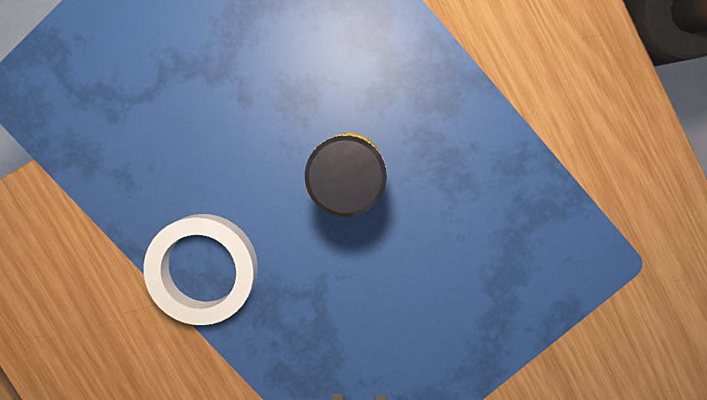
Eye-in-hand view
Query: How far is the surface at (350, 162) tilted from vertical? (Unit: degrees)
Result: Roughly 90°.
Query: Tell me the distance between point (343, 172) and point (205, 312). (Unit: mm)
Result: Roughly 228 mm.
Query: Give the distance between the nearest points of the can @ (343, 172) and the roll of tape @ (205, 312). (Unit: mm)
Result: Roughly 95 mm.
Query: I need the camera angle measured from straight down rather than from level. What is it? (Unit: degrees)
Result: Roughly 8°.
